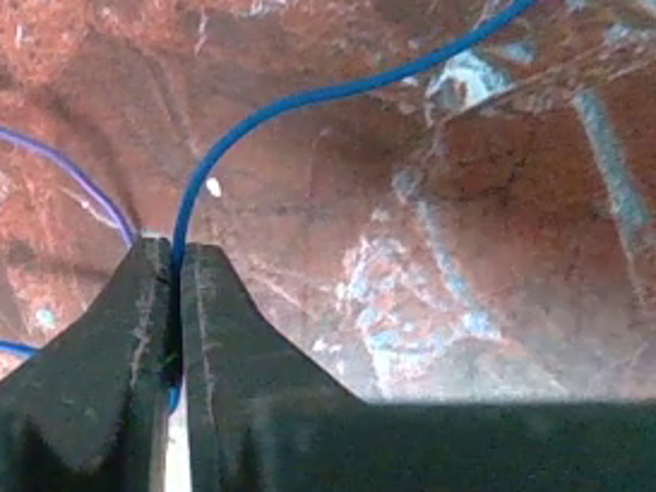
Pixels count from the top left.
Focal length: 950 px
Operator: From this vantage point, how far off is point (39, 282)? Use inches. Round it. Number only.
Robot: 8
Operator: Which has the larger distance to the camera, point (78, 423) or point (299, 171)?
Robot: point (299, 171)
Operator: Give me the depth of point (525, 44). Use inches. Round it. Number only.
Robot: 6
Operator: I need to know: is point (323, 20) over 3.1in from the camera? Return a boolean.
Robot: true
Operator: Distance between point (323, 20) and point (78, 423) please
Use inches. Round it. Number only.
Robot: 4
